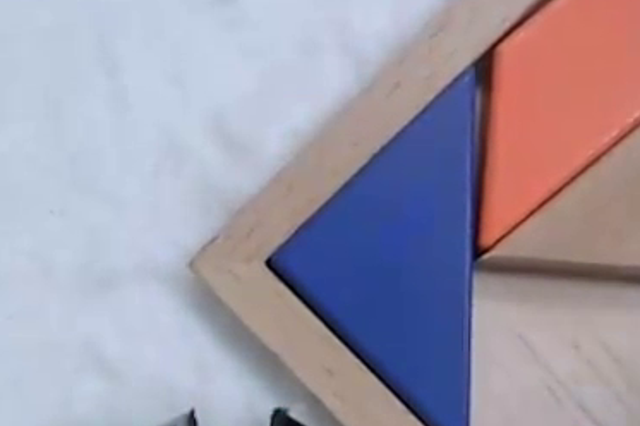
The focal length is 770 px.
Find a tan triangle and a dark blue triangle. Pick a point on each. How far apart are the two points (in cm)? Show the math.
Tan triangle: at (621, 222), depth ≈ 12.7 cm
Dark blue triangle: at (376, 261), depth ≈ 13.1 cm
Gap across the image ≈ 4.0 cm
Depth gap = 13.1 − 12.7 = 0.4 cm
Total distance = √(gap across the image² + depth gap²) = √(4.0² + 0.4²) = 4.0 cm
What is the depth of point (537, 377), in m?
0.134
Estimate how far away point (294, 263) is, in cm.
13.2
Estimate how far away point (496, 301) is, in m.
0.135
